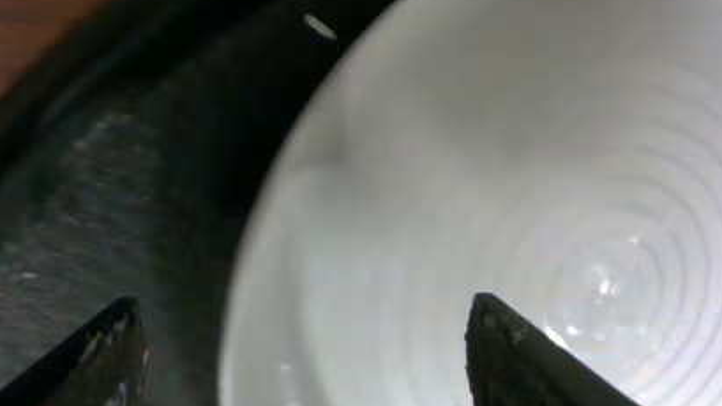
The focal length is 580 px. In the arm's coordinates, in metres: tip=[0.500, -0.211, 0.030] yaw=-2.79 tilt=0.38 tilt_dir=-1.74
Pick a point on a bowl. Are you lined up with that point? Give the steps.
Bowl: at (578, 149)
Where the gripper would land: (280, 265)
Gap right in the picture ≈ 0.069 m
Gap up in the picture ≈ 0.024 m
Picture right, in the arm's axes = (cos(yaw), sin(yaw)) = (cos(-2.79), sin(-2.79)) = (-0.939, -0.344)
Picture up, in the arm's axes = (-sin(yaw), cos(yaw)) = (0.344, -0.939)
Move = gap right · picture right + gap up · picture up = 0.069 · (-0.939, -0.344) + 0.024 · (0.344, -0.939) = (-0.057, -0.046) m
Goal = tip + move = (0.500, -0.211) + (-0.057, -0.046) = (0.443, -0.257) m
Distance to move = √((-0.057)² + (-0.046)²) = 0.073 m
Lined up (within 0.02 m)? 0.073 ≥ 0.02, so no
